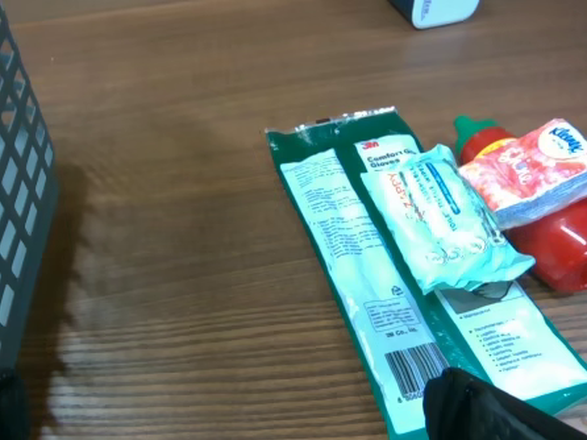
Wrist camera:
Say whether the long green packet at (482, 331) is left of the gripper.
No.
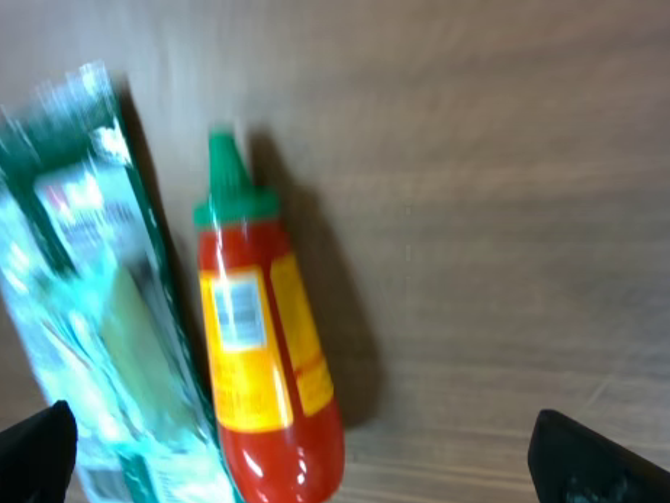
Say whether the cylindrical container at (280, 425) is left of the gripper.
Yes.
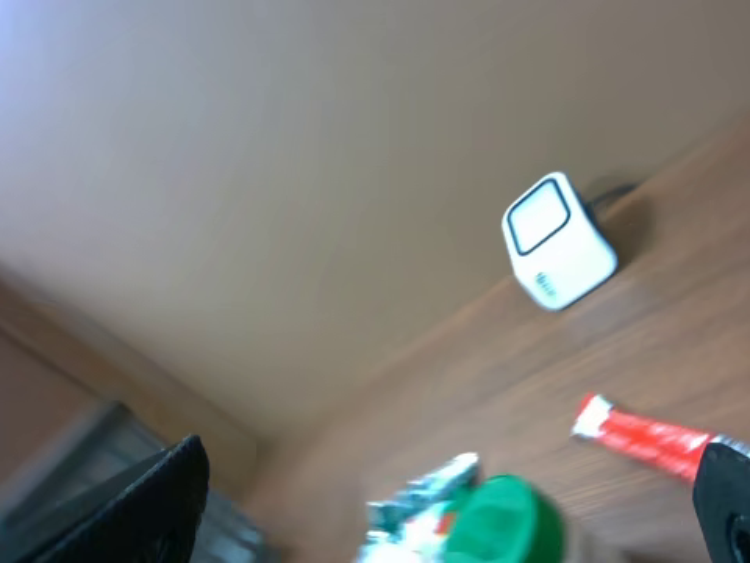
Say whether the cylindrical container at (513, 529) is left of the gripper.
No.
